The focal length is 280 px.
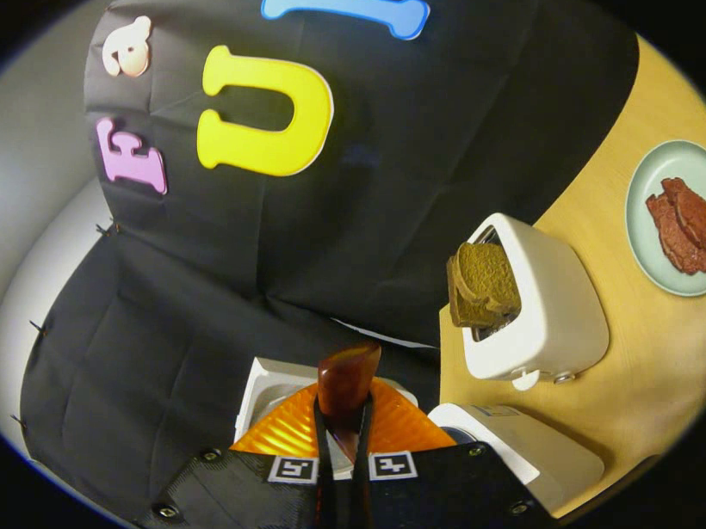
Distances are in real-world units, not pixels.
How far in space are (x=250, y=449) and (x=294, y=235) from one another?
58.2cm

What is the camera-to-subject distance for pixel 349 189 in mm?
534

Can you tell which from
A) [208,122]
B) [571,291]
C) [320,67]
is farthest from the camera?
[208,122]

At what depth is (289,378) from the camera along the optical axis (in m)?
0.311

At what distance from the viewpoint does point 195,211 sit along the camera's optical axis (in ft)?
1.970

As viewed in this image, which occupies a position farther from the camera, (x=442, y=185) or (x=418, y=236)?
(x=418, y=236)

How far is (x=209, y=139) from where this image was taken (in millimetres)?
478

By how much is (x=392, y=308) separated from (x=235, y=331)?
481mm

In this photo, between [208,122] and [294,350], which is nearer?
[208,122]

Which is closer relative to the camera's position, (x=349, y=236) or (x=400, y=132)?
(x=400, y=132)

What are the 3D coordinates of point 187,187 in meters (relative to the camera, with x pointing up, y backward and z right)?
(0.215, -0.562, -0.401)

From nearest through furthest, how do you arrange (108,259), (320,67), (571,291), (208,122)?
(571,291) → (320,67) → (208,122) → (108,259)

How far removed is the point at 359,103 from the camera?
1.320 feet

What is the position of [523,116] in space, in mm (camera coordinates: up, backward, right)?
(289, -347, 301)

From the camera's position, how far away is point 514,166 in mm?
426

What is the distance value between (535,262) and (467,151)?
0.292 meters

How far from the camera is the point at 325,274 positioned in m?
0.682

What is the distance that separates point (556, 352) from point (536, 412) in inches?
8.53

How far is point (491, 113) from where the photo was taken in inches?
14.27

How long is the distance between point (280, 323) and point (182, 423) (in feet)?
1.945

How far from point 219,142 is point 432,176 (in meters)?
0.444

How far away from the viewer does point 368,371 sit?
9.7 centimetres

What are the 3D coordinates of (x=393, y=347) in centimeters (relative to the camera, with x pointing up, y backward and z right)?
(-29.3, -81.6, 12.9)
